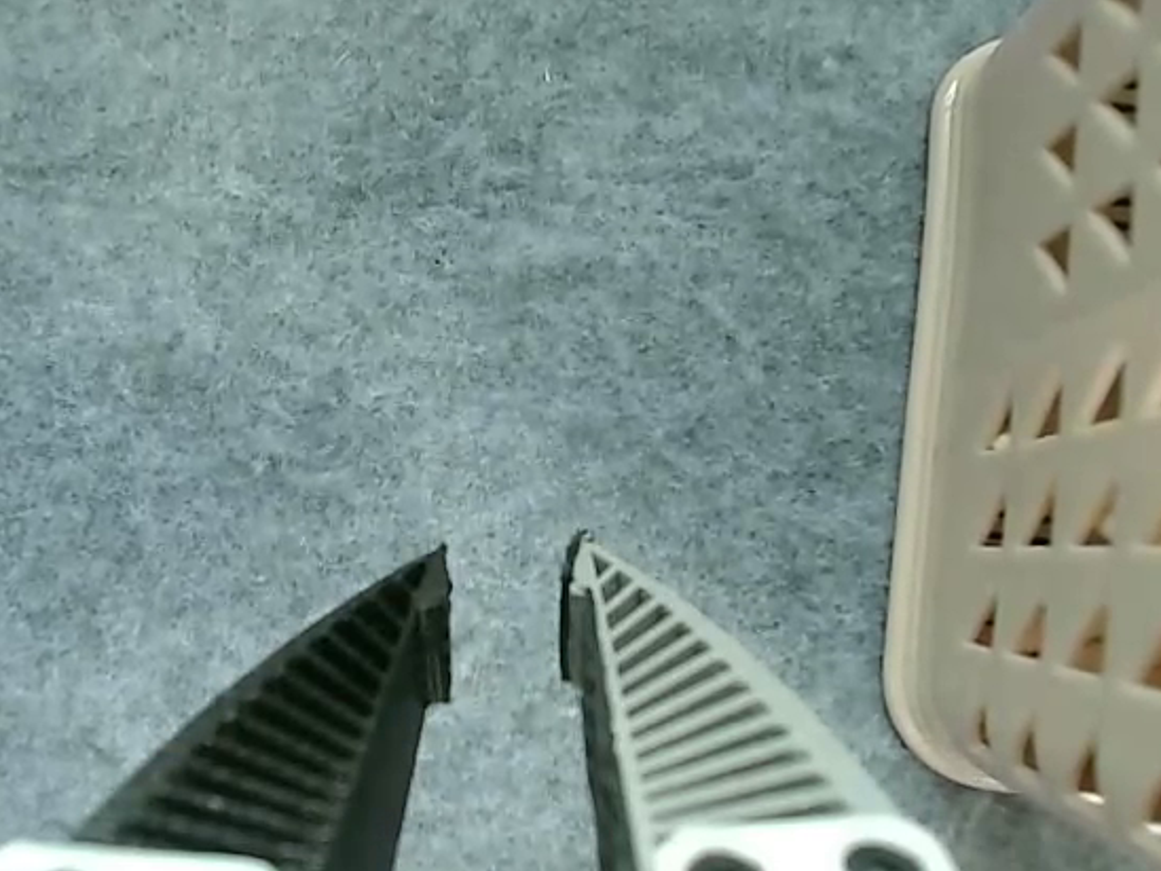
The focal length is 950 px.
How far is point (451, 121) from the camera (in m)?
0.20
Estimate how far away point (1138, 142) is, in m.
0.12
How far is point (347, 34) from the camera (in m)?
0.20
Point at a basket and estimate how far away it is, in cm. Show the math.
Location: (1054, 413)
Edge pixels: (1032, 9), (1032, 793)
Size in pixels = 793 - 9 = 784 px
True size ≈ 12.0 cm
Distance from the camera = focal length * true size / size in pixels = 950 * 12.0 / 784 = 14.5 cm
